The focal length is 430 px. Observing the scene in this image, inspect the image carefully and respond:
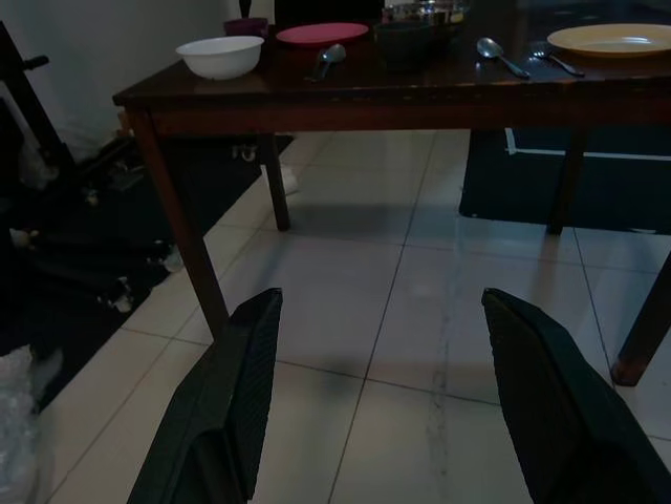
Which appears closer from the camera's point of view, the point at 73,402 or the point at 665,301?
the point at 665,301

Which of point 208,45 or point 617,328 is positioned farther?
point 617,328

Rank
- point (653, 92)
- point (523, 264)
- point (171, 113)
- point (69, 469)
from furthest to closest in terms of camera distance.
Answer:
point (523, 264), point (69, 469), point (171, 113), point (653, 92)

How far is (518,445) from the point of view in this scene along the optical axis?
9.3 cm

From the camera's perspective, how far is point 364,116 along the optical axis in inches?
25.96

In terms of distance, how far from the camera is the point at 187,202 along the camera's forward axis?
0.86m

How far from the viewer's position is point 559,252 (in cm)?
131.4

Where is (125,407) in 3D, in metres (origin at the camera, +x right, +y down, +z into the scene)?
(-0.499, 0.389, 1.030)

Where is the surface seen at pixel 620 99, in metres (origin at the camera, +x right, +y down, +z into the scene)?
(0.389, -0.199, 0.577)

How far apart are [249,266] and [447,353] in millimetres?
693

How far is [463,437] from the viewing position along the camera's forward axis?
0.89 meters

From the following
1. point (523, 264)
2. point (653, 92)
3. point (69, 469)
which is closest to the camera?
point (653, 92)

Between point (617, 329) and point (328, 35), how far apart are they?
99.1cm

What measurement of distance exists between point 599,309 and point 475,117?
780 millimetres

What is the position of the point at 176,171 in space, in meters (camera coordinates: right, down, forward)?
(-0.300, -0.143, 0.824)

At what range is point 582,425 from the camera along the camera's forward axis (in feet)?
0.23

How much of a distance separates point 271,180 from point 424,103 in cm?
90.0

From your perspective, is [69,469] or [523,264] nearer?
[69,469]

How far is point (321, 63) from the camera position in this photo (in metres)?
0.75

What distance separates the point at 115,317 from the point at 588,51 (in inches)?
51.53

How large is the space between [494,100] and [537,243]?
2.909 feet

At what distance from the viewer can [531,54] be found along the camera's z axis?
0.69 meters

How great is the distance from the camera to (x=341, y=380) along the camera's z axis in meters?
1.02
